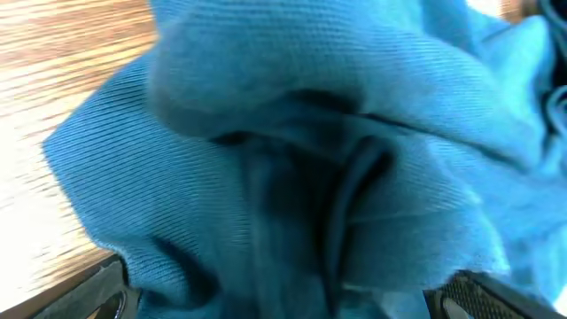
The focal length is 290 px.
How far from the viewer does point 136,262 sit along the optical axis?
91mm

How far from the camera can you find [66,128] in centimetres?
9.0

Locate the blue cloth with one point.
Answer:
(292, 133)

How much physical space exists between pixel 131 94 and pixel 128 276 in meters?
0.057

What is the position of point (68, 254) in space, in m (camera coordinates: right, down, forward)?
(-0.070, 0.031, 0.093)

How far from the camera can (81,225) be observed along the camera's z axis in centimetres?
9.5

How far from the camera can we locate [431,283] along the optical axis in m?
0.087

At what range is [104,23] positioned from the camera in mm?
105

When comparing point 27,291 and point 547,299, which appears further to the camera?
point 547,299

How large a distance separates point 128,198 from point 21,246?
0.034 m

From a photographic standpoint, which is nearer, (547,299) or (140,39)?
(140,39)

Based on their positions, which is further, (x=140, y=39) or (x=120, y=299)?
(x=140, y=39)

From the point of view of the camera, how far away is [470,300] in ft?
0.234

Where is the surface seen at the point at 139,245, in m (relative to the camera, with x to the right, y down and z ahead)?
(-0.048, 0.028, 0.095)

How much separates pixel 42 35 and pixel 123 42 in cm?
2.4

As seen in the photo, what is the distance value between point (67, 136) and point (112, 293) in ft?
0.166

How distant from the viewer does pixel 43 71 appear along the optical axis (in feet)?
0.314

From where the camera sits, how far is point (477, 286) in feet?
0.224
